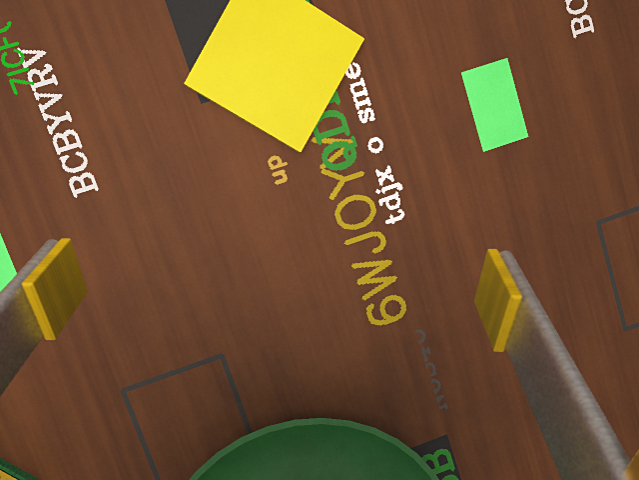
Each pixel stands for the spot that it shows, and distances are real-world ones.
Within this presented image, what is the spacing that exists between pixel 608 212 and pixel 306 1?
195 millimetres

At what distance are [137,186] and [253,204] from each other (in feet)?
0.186

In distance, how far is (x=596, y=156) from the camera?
0.250 m

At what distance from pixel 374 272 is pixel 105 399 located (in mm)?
151

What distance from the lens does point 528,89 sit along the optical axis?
0.798 ft

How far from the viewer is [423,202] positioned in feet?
0.795

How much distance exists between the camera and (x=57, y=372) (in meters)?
0.230

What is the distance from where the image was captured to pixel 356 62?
23.2cm

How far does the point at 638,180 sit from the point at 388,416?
0.188 meters

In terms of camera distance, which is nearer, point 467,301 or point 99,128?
point 99,128

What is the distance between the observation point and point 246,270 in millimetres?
235

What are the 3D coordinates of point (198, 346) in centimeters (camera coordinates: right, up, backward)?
(-6.2, -5.4, -23.6)

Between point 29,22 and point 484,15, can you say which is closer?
point 29,22

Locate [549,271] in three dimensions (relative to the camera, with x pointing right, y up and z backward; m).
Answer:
(0.126, -0.017, -0.253)

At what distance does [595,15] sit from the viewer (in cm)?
24.4

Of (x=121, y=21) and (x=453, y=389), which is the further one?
(x=453, y=389)

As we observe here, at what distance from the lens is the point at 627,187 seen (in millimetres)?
254
